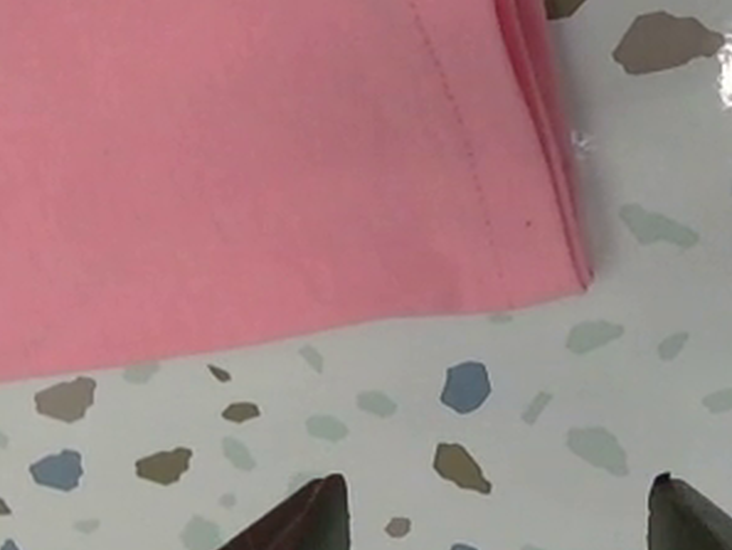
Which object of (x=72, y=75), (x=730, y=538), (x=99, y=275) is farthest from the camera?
(x=99, y=275)

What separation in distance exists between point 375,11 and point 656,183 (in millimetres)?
68

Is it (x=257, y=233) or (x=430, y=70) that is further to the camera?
(x=257, y=233)

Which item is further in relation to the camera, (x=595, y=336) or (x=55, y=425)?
(x=55, y=425)

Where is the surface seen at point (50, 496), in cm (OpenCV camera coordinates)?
(-9.0, 6.4, 28.8)

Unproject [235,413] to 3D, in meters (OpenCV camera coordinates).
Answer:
(-0.034, 0.037, 0.259)

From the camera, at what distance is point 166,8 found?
212mm

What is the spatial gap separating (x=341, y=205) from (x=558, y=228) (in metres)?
0.048

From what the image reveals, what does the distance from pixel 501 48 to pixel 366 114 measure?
0.107ft

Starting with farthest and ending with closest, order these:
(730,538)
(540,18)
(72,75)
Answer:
(72,75)
(540,18)
(730,538)

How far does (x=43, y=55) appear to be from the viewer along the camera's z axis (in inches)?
8.77

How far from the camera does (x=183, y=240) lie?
0.235 meters

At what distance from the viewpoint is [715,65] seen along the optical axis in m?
0.192

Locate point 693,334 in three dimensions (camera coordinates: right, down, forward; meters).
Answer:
(0.077, 0.014, 0.220)

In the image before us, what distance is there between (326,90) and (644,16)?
0.220 ft

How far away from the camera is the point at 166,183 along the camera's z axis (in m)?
0.230

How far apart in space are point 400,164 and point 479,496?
0.314ft

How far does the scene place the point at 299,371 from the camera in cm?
24.9

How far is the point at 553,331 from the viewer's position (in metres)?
0.228

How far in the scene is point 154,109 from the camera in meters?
0.222

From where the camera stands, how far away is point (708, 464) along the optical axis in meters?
0.236

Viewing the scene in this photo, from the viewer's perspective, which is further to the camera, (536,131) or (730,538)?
(536,131)
